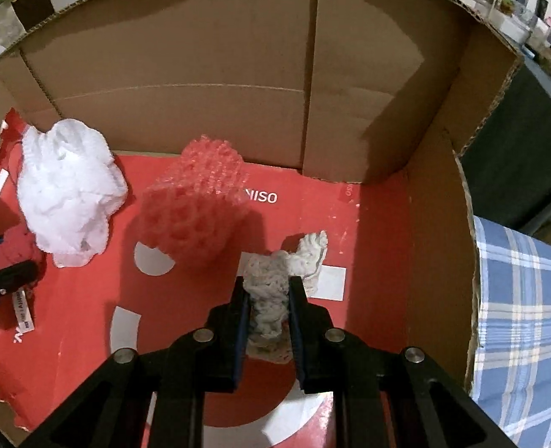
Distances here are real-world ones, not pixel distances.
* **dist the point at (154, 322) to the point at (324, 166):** 0.146 m.
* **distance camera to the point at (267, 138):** 0.156 m.
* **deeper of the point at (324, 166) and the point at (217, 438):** The point at (324, 166).
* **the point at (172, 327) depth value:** 0.137 m.
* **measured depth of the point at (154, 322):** 0.138 m.
